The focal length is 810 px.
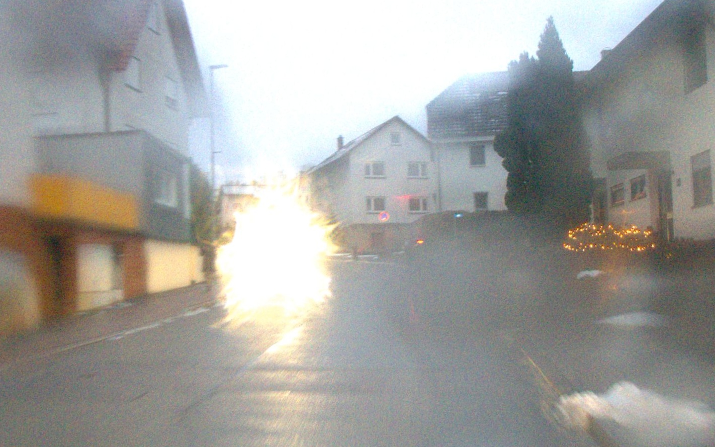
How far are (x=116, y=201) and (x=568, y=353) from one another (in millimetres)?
14085

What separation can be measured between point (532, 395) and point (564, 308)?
743 cm

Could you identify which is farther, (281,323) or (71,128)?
(71,128)

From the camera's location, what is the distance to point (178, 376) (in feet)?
29.6

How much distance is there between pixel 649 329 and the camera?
11555 mm

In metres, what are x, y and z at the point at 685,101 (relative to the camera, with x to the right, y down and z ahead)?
(8.52, -3.03, 21.53)

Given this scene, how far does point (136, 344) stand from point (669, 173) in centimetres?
1679

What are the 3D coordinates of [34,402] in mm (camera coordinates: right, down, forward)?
(-3123, 1651, 7708)

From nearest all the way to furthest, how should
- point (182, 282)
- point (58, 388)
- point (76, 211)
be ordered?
point (58, 388)
point (76, 211)
point (182, 282)

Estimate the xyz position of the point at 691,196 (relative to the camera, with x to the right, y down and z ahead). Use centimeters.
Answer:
(860, -66, 2134)

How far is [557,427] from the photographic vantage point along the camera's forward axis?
21.0ft

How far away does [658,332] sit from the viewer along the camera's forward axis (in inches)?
441

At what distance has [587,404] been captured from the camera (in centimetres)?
677

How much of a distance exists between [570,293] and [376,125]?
55.4 metres

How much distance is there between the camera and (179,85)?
36.8 metres

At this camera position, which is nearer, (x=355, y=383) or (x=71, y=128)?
(x=355, y=383)

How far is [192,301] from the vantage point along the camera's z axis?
2005 cm

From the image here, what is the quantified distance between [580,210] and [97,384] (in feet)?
65.2

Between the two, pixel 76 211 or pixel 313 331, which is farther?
pixel 76 211

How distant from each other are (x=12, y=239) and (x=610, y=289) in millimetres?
13250

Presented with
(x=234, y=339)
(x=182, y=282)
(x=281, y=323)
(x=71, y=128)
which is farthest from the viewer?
(x=71, y=128)

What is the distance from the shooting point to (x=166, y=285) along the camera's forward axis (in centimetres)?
2413

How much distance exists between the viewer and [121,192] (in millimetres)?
21190
